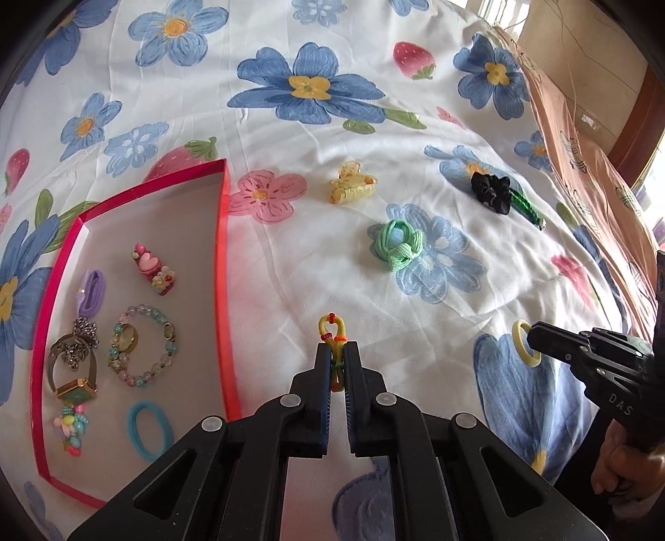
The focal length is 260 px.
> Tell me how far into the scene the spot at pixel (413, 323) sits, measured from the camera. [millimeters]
It's about 175 millimeters away.
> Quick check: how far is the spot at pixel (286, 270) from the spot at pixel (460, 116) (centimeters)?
The distance is about 60.3 centimeters.
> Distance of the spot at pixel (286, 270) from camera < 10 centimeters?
no
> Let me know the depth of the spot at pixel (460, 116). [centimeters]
It's 47.7 centimeters away.
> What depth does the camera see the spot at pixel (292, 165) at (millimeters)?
The spot at pixel (292, 165) sits about 253 millimeters away.
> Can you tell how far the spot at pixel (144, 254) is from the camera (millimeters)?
The depth is 167 millimeters.
